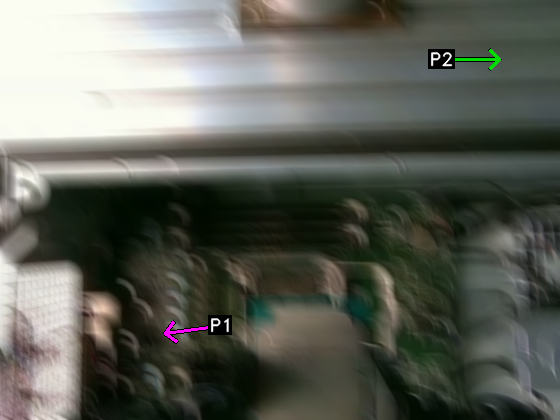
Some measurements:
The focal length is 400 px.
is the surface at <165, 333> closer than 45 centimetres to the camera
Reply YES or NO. YES
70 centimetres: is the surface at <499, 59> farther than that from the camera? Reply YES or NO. NO
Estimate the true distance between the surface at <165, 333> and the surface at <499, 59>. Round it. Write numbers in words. Thirty-nine centimetres
